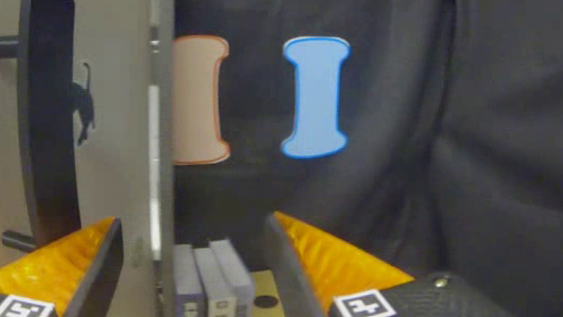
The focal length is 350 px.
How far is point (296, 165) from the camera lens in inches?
32.67

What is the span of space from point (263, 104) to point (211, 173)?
0.722ft

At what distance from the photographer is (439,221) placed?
3.022ft

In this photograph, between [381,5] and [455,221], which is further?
[455,221]

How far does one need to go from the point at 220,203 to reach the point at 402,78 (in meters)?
0.572

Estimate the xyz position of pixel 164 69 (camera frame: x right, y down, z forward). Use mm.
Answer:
(-117, -100, 311)

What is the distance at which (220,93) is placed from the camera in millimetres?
727

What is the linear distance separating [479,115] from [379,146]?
0.956 ft

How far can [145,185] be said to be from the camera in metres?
0.319

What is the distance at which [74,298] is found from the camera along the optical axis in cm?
8.2

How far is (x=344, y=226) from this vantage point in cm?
93.7

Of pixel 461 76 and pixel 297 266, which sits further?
pixel 461 76

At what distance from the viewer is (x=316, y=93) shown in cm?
78.1

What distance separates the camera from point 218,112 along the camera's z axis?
74.0 cm

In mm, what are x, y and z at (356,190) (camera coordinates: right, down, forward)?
(203, 104, 898)

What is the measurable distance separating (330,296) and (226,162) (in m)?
0.704

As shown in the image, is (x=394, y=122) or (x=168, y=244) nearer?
(x=168, y=244)
